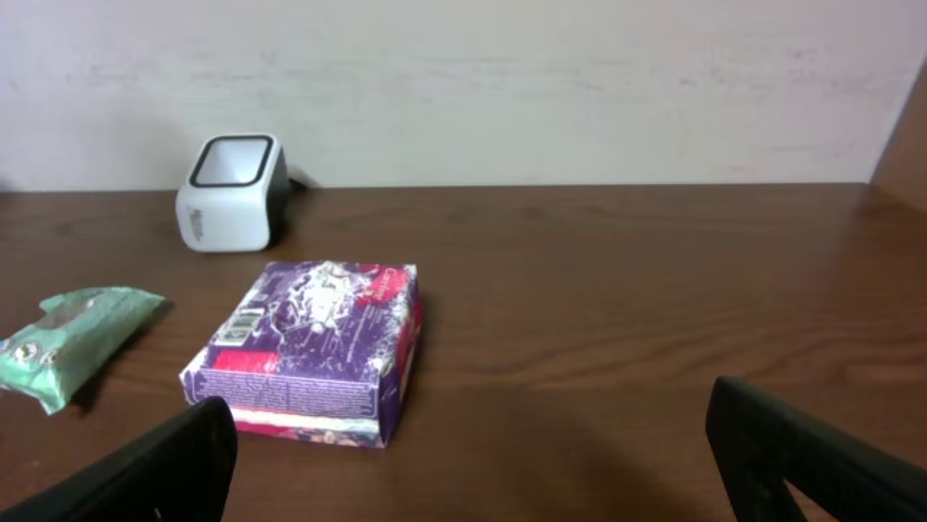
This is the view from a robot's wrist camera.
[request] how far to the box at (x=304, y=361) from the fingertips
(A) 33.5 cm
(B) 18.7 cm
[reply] (B)
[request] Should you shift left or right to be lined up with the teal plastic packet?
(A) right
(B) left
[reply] (B)
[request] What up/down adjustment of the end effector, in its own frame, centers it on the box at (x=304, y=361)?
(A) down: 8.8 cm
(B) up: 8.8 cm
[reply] (A)
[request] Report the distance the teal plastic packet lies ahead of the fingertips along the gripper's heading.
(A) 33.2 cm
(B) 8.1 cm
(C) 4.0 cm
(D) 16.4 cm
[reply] (D)
